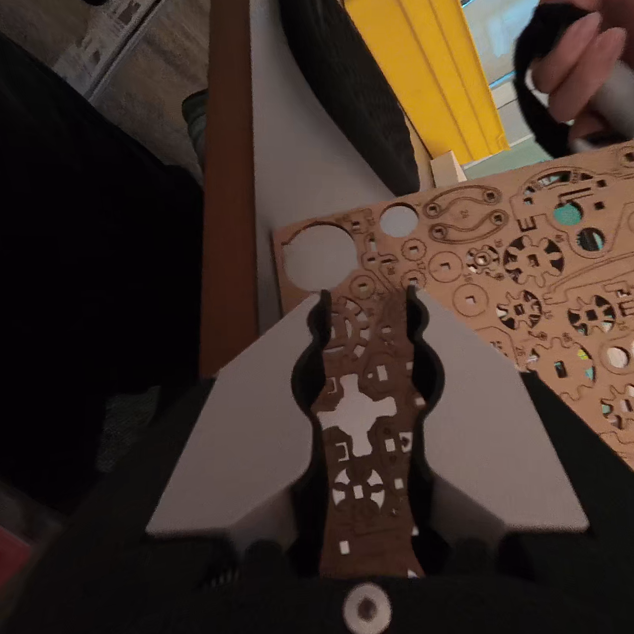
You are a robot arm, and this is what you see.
Which of these two is further from the camera: the white table at (267, 117), the yellow plastic bin at (414, 18)?
Answer:
yellow plastic bin
Which of these two is further from the camera: the point at (447, 262), the point at (210, 180)?
Answer:
point at (210, 180)
Which of these two is further from the camera: the point at (354, 232), the point at (144, 19)?
Answer:
point at (144, 19)
Which of these two is further from the camera: the point at (555, 208), the point at (63, 332)?
Answer:
point at (63, 332)
